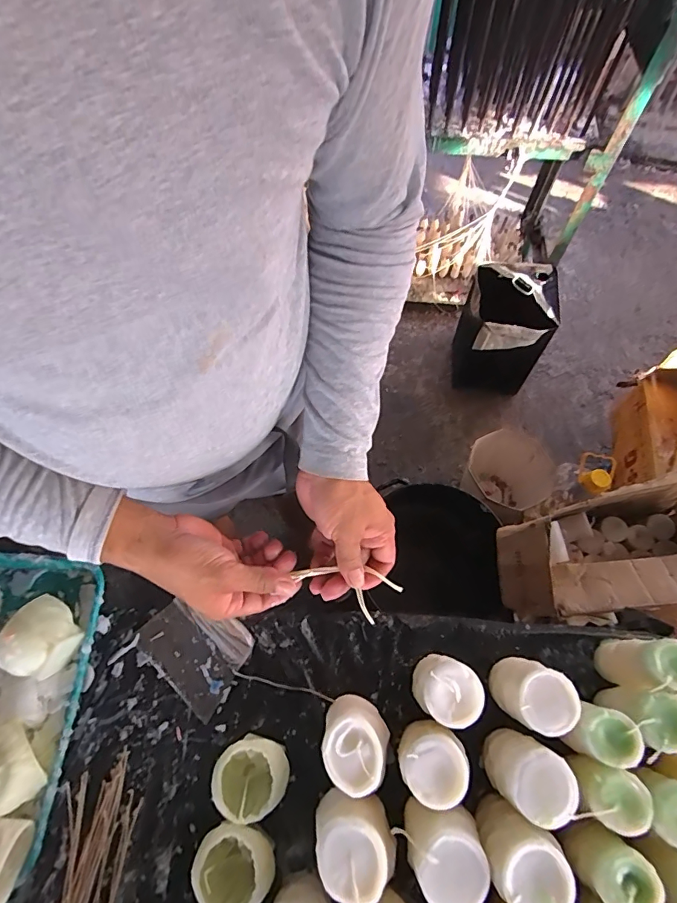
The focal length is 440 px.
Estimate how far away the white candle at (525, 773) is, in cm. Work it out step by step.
Edge pixels: (488, 736), (574, 816)
Physical size ≈ 11.8 cm
Size in pixels = √((574 - 488)² + (816 - 736)²) = 117 px
Distance = focal length × physical size / size in pixels = 440 × 11.8 / 117 = 44.4 cm
